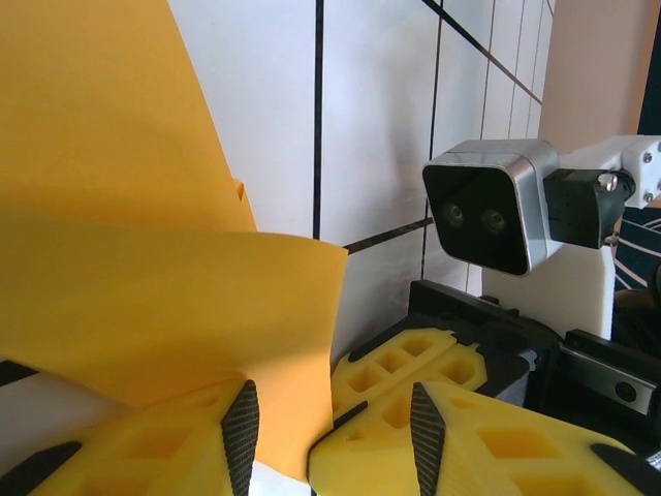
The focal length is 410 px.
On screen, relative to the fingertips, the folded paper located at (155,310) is higher.
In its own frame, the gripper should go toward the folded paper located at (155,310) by 1.3 in left and 1.1 in up.
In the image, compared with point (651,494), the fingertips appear higher.
